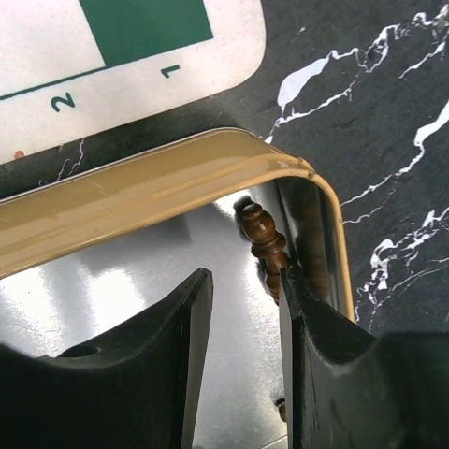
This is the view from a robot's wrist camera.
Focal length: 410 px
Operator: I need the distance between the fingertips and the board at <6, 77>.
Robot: 9.9 cm from the fingertips.
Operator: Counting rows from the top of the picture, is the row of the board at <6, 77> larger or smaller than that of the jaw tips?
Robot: The row number is smaller for the board at <6, 77>.
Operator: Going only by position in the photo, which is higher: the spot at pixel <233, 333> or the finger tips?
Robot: The finger tips are higher in the photo.
